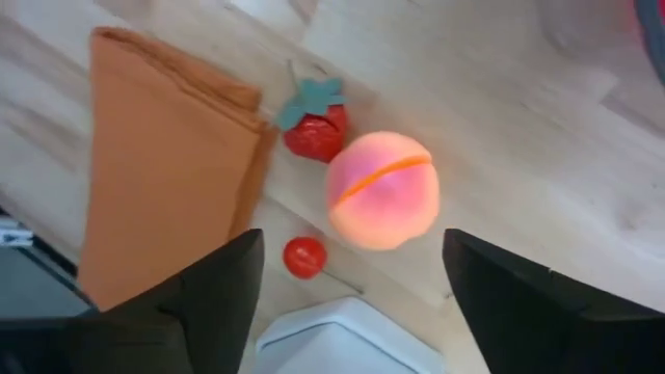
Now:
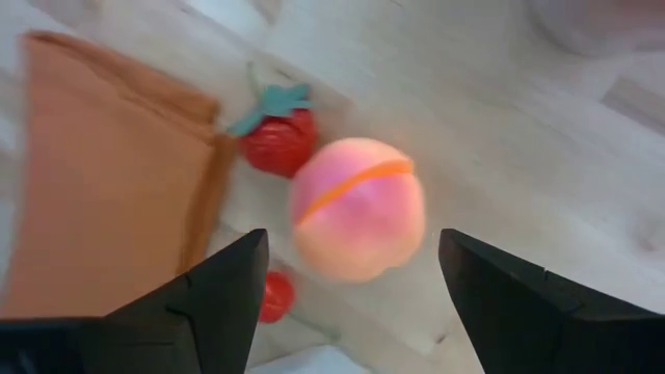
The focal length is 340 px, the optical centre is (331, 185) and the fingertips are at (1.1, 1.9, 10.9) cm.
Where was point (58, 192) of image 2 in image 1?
[124, 170]
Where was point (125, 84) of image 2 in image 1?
[180, 78]
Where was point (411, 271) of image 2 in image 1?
[427, 241]
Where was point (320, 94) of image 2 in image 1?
[352, 88]
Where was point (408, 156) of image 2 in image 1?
[427, 149]
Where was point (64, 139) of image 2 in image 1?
[128, 125]
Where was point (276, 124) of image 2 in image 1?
[315, 120]
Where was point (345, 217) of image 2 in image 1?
[373, 202]
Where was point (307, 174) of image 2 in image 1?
[341, 162]
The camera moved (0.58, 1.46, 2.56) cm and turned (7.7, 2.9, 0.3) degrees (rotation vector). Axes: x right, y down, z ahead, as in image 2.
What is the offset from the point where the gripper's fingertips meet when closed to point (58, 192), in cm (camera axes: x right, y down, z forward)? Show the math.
Same point in image 1: (124, 170)
Lens distortion: small
With the camera's turn undone = (124, 170) rotated by (-7.7, -2.9, -0.3) degrees = (99, 217)
Disparity in x = 99 - 58 = 41 px
Pixels from centre = 99 - 331 = -232 px
Depth = (focal length × move right - pixels from centre × move ahead) / disparity = (340 × 0.58 - (-232) × 2.56) / 41 = (197.2 - (-593.92)) / 41 = 791.12 / 41 = 19.3 cm
Right of the camera ≈ -15.7 cm
Down from the camera ≈ 0.4 cm
From the fingertips = (right, down, depth) - fingertips = (-15.7, 0.4, 19.3) - (1.1, 1.9, 10.9) = (-16.8, -1.5, 8.4) cm
Would the fingertips close on that exact spot? no
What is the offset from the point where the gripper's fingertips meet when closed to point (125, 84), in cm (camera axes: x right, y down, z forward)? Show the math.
Same point in image 1: (180, 78)
Lens distortion: small
With the camera's turn undone = (180, 78) rotated by (-7.7, -2.9, -0.3) degrees = (164, 125)
Disparity in y = 125 - 84 = 41 px
Pixels from centre = 125 - 185 = -60 px
Depth = (focal length × move down - pixels from centre × move ahead) / disparity = (340 × 1.46 - (-60) × 2.56) / 41 = (496.4 - (-153.6)) / 41 = 650 / 41 = 15.9 cm
Right of the camera ≈ -9.8 cm
Down from the camera ≈ -4.8 cm
From the fingertips = (right, down, depth) - fingertips = (-9.8, -4.8, 15.9) - (1.1, 1.9, 10.9) = (-10.9, -6.7, 5.0) cm
Would the fingertips close on that exact spot? no
